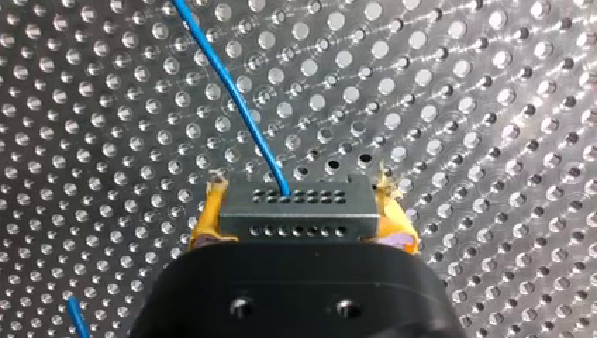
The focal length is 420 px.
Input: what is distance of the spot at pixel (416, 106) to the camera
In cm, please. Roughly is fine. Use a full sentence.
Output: From where the picture was taken, the spot at pixel (416, 106) is about 24 centimeters away.
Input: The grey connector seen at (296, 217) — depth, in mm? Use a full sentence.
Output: The camera is separated from the grey connector seen at (296, 217) by 113 millimeters.
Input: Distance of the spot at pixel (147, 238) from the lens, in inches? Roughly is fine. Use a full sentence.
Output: The range from the camera to the spot at pixel (147, 238) is 12 inches.
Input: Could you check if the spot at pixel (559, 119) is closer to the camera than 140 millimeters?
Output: no
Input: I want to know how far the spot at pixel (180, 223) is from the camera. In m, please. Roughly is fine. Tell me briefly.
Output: The spot at pixel (180, 223) sits 0.28 meters from the camera.
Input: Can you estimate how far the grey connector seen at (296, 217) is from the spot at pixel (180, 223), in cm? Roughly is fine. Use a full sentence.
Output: As the crow flies, the spot at pixel (180, 223) to the grey connector seen at (296, 217) is 19 centimeters.
